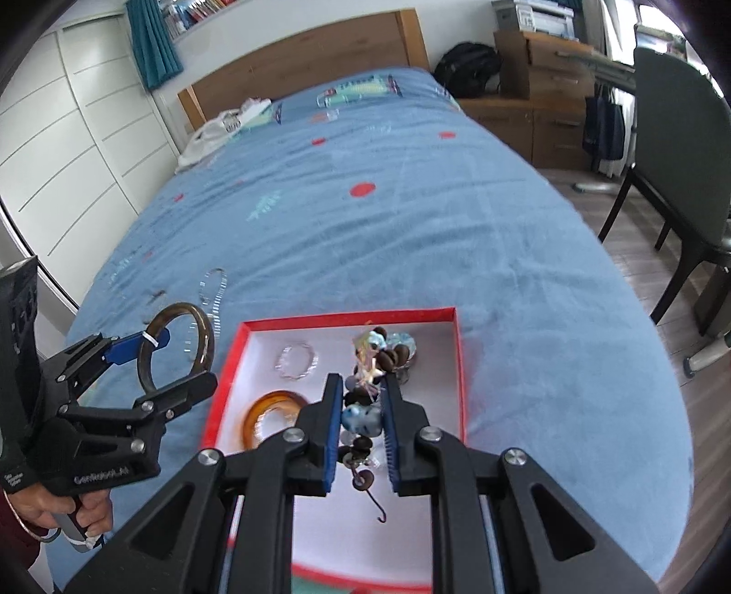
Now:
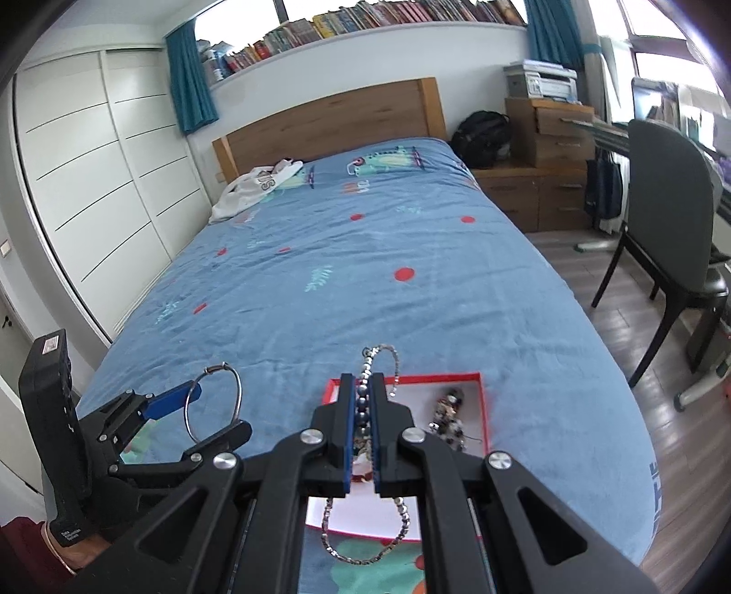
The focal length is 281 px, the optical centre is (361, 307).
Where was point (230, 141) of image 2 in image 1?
[195, 90]
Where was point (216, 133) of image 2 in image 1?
[181, 84]
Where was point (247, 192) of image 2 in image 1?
[212, 137]
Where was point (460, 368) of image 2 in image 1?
[427, 303]
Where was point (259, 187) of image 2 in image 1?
[224, 130]
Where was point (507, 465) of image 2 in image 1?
on the gripper
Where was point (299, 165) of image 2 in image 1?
[267, 103]
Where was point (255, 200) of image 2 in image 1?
[220, 143]
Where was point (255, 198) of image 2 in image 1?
[219, 142]
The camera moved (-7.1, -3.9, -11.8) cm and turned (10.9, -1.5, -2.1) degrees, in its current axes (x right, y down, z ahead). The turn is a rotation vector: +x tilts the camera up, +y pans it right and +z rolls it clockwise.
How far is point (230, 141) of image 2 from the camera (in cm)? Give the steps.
In image 1: (195, 90)
Lens distortion: too large to triangulate
Depth by eye ≈ 158.0 cm
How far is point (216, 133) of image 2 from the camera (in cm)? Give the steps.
In image 1: (181, 84)
Lens distortion: too large to triangulate
Depth by eye ≈ 157.2 cm
